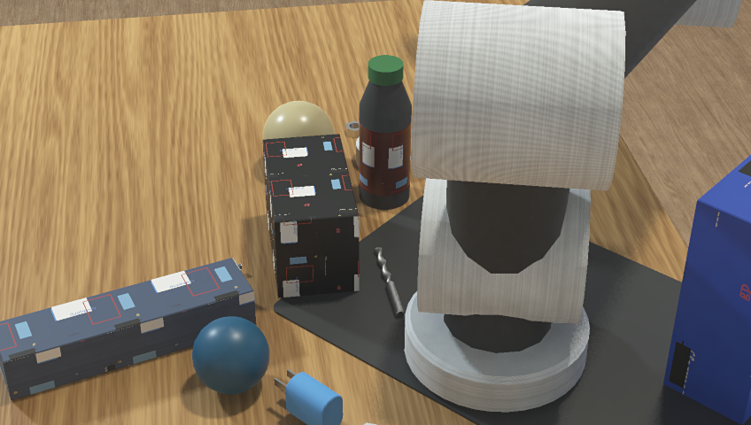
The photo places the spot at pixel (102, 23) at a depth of 1.427 m.
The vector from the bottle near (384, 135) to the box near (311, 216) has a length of 0.133 m.
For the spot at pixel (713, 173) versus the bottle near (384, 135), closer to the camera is the bottle near (384, 135).
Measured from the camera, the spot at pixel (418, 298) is 0.897 m away.
